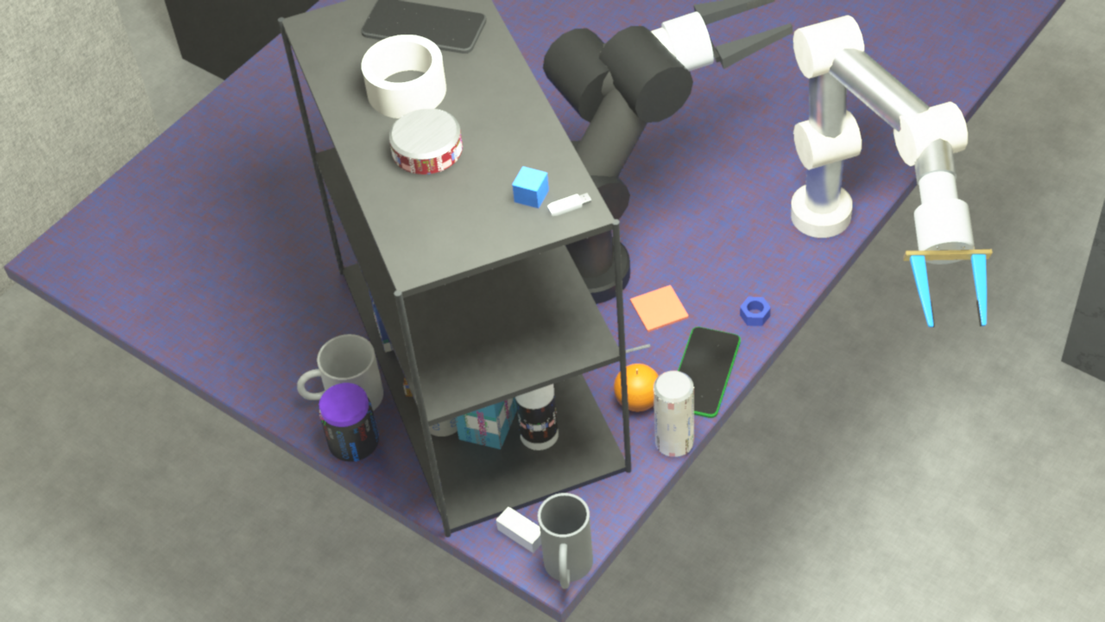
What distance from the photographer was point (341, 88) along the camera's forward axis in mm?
2133

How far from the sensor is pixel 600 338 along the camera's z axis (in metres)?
2.170

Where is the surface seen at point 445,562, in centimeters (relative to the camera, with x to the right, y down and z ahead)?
(-20.5, 48.0, 325.3)

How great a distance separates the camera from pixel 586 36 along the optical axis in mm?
2374

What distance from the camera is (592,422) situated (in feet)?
7.844

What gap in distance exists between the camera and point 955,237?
7.328 feet

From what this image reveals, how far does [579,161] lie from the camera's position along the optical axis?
2026mm

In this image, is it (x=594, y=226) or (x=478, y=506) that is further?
(x=478, y=506)

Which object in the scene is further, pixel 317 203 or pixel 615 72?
pixel 317 203

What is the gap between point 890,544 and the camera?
126.60 inches

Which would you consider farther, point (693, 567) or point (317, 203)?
point (693, 567)

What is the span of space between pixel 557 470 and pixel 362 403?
282mm

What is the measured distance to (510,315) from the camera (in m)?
2.203

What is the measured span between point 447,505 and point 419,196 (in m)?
0.507

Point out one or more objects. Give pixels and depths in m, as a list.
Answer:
- mug (346, 367): 2.470 m
- block (530, 187): 1.960 m

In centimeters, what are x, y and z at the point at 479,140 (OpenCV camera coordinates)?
(-8.8, -20.6, 205.9)

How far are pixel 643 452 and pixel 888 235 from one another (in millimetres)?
1514

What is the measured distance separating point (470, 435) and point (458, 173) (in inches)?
18.93
